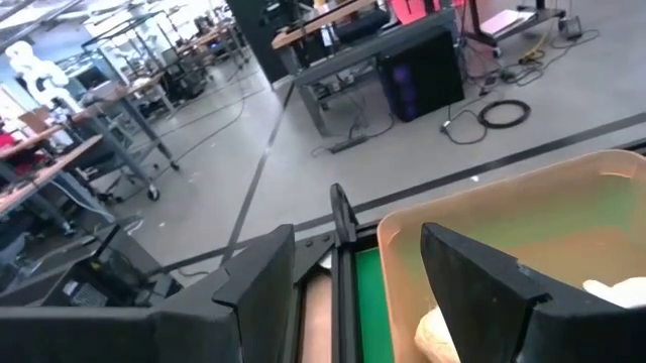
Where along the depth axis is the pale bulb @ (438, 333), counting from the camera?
0.21 meters.
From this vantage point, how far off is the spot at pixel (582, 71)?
1.94 meters.
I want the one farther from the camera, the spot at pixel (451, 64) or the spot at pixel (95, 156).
The spot at pixel (95, 156).
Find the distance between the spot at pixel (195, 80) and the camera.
5.25 meters.
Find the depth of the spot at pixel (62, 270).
1.44 meters.
